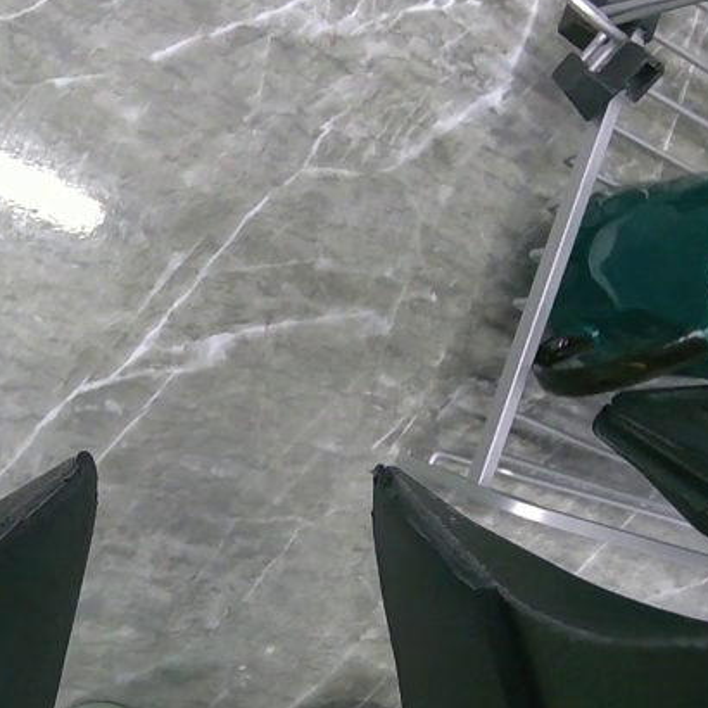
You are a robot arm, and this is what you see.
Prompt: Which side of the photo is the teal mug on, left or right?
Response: Right

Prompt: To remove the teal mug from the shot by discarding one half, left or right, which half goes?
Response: Right

